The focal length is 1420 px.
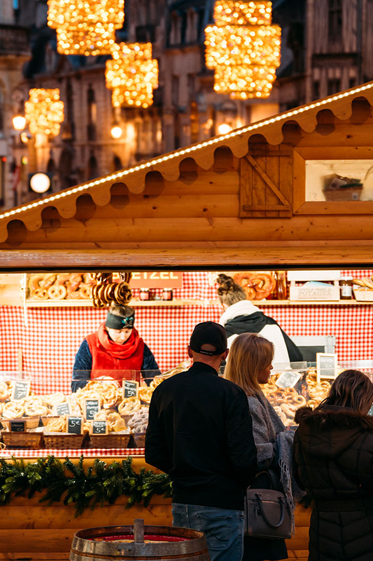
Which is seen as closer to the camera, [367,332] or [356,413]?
[356,413]

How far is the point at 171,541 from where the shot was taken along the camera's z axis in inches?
238

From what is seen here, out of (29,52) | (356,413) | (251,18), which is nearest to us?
(356,413)

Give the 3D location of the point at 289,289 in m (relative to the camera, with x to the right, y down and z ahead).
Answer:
(0.76, 0.06, 10.63)

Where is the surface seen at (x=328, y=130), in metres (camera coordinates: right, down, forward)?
(0.91, -0.96, 9.14)

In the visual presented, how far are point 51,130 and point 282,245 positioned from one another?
30.8 m

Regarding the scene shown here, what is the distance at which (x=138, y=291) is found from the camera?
1083 centimetres

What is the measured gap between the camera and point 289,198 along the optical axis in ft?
30.0

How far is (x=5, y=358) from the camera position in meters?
10.2

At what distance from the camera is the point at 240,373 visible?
297 inches

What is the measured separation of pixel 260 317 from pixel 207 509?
11.7 ft

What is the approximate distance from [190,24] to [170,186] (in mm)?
70009

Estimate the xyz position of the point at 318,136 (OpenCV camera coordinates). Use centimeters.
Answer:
(85, -92, 914)

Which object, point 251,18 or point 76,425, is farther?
point 251,18

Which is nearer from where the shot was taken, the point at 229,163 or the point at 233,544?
the point at 233,544

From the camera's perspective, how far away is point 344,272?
1043cm

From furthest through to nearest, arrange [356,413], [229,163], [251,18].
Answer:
[251,18] > [229,163] > [356,413]

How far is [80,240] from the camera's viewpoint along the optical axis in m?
9.03

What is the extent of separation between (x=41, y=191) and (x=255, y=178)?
18995 millimetres

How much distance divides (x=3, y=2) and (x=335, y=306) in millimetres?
44489

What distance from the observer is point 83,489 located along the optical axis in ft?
28.8

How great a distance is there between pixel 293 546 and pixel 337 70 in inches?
1855

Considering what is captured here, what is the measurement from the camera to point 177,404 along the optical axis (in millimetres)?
6932
